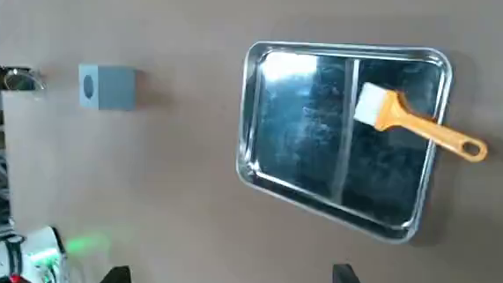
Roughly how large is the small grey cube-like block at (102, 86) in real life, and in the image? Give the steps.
True size ~ 11.6 cm
Opposite edges: (80, 86), (135, 88)
Size in pixels = sqrt((135 - 80)**2 + (88 - 86)**2) = 55 px
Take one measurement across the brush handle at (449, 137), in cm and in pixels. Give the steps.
True size ~ 9.0 cm
Opposite edges: (400, 113), (485, 155)
Size in pixels = sqrt((485 - 400)**2 + (155 - 113)**2) = 95 px
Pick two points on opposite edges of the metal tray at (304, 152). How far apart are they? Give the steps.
True size ~ 20.6 cm
Opposite edges: (316, 211), (354, 45)
Size in pixels = sqrt((354 - 316)**2 + (211 - 45)**2) = 170 px
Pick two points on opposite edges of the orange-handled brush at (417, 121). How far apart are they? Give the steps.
True size ~ 13.9 cm
Opposite edges: (358, 101), (485, 144)
Size in pixels = sqrt((485 - 358)**2 + (144 - 101)**2) = 134 px
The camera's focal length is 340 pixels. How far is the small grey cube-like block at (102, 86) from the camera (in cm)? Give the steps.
Depth = focal length * true size / size in pixels = 340 * 11.6 / 55 = 71.7 cm
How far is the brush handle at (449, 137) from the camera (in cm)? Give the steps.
Depth = focal length * true size / size in pixels = 340 * 9.0 / 95 = 32.2 cm
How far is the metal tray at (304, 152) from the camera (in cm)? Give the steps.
Depth = focal length * true size / size in pixels = 340 * 20.6 / 170 = 41.2 cm
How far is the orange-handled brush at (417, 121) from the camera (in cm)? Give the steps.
Depth = focal length * true size / size in pixels = 340 * 13.9 / 134 = 35.3 cm
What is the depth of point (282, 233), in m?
0.495
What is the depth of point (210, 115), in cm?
57.8
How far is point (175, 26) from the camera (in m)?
0.618
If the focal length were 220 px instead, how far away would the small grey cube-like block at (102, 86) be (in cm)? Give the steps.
Depth = focal length * true size / size in pixels = 220 * 11.6 / 55 = 46.4 cm
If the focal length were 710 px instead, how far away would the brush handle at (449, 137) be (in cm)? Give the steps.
Depth = focal length * true size / size in pixels = 710 * 9.0 / 95 = 67.3 cm
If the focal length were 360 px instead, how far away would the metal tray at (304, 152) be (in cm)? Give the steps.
Depth = focal length * true size / size in pixels = 360 * 20.6 / 170 = 43.6 cm
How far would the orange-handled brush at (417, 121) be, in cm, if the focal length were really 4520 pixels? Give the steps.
Depth = focal length * true size / size in pixels = 4520 * 13.9 / 134 = 468.9 cm
